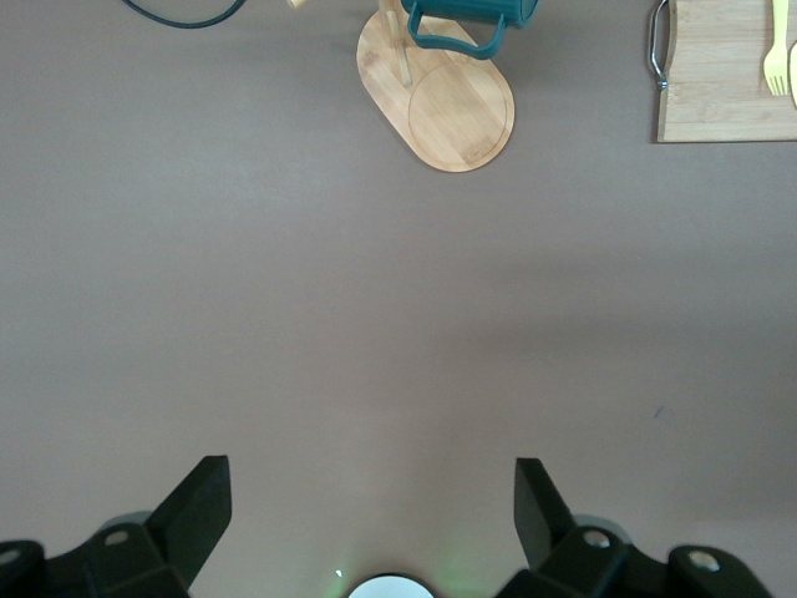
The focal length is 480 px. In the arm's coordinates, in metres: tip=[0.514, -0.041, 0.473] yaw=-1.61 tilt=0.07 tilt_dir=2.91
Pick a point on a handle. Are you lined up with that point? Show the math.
Handle: at (432, 42)
Going straight down, the gripper lands at: (399, 295)
Gap right in the image ≈ 0.035 m
Gap up in the image ≈ 0.229 m
Image right, in the arm's axes = (cos(yaw), sin(yaw)) = (cos(-1.61), sin(-1.61)) = (-0.039, -0.999)
Image up, in the arm's axes = (-sin(yaw), cos(yaw)) = (0.999, -0.039)
Move = gap right × image right + gap up × image up = 0.035 × (-0.039, -0.999) + 0.229 × (0.999, -0.039) = (0.227, -0.044) m
Target = tip + move = (0.514, -0.041) + (0.227, -0.044) = (0.741, -0.085) m
Length of the move = √(0.227² + (-0.044)²) = 0.231 m
Lined up (within 0.02 m)? 0.231 ≥ 0.02, so no
